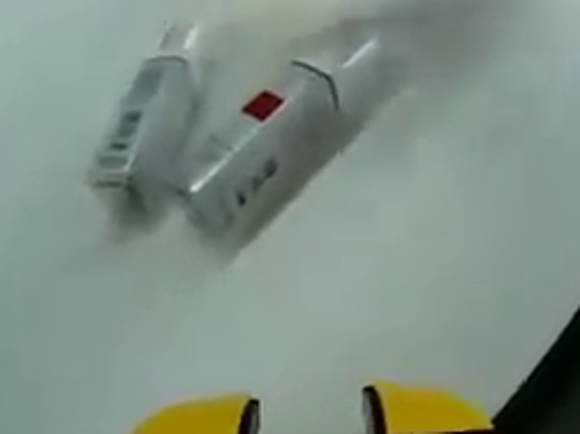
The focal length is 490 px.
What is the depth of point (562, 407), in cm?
13.3
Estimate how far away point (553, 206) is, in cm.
18.1
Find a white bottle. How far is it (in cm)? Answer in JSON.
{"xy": [290, 125], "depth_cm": 20.5}
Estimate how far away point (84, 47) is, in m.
0.34
